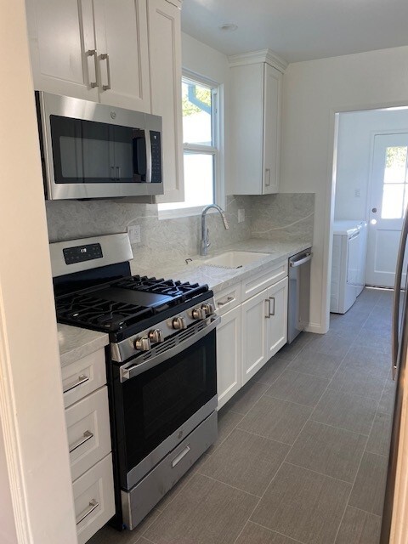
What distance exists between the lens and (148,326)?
1.65m

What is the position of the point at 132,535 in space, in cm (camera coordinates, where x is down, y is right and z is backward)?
(111, -30, -172)

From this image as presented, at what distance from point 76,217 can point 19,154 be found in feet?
3.76

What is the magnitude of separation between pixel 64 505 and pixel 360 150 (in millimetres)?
5387

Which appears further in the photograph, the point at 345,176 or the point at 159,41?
the point at 345,176

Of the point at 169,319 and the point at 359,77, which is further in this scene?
the point at 359,77

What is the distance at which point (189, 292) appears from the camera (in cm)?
196

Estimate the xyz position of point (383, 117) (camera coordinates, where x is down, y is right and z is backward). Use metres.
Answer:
(-1.95, 2.28, -5.20)

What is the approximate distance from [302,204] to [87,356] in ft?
9.33

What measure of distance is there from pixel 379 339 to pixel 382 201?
7.77 feet

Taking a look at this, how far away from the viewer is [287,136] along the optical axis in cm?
377

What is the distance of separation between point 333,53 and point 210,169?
1374 mm

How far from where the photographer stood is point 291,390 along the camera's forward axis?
114 inches

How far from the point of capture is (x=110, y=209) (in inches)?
90.7

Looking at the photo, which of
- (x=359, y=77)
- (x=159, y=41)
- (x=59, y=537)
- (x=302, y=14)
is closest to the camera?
(x=59, y=537)

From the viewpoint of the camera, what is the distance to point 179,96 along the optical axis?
2.29 meters

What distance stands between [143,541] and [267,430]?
1.00 m

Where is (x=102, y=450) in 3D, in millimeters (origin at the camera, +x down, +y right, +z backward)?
(687, -392, -1582)

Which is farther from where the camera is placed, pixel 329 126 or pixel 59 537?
pixel 329 126

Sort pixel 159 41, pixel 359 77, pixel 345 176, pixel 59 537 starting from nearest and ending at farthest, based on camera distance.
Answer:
pixel 59 537
pixel 159 41
pixel 359 77
pixel 345 176

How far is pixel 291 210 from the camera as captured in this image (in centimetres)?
386

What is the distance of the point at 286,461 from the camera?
2.18 meters

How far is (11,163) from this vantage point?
0.96 m
